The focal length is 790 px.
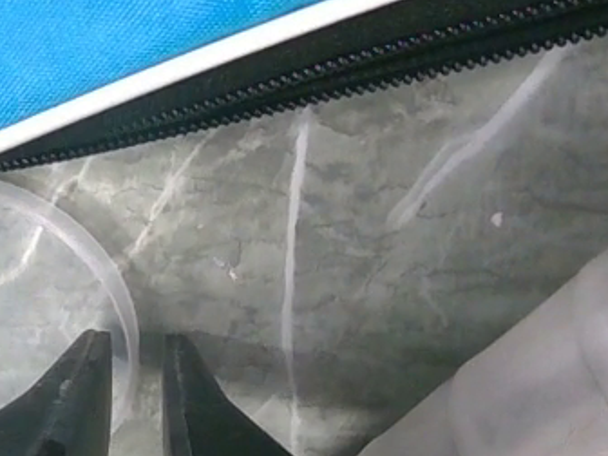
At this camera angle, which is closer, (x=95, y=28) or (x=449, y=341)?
(x=95, y=28)

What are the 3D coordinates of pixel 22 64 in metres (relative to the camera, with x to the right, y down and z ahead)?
(-0.040, -0.023, 0.106)

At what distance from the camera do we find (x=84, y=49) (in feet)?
0.346

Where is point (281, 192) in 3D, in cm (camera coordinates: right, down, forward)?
(-0.4, -0.6, 13.3)

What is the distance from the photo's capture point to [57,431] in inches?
3.55

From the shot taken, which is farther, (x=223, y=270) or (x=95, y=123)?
(x=223, y=270)

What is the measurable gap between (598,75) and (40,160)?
3.30 inches

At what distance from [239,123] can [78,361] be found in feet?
0.151

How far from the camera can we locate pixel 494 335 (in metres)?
0.144

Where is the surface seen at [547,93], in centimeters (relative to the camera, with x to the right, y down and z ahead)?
(3.5, -2.0, 12.3)

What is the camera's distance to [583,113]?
125 mm

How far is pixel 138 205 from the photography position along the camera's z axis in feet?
0.446

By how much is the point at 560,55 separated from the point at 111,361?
91 mm

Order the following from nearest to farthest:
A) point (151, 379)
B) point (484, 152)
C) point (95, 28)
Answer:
point (95, 28), point (484, 152), point (151, 379)

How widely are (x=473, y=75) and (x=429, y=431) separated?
0.055 meters

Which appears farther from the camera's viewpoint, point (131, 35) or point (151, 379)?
point (151, 379)

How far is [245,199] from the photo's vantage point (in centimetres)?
13.4

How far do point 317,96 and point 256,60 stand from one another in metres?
0.012

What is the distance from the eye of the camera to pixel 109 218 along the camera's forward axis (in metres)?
0.137

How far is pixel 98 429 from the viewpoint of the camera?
0.125 m

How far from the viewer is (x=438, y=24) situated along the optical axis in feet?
0.361

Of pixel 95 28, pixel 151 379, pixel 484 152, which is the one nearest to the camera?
pixel 95 28

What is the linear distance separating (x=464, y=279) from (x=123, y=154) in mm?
61
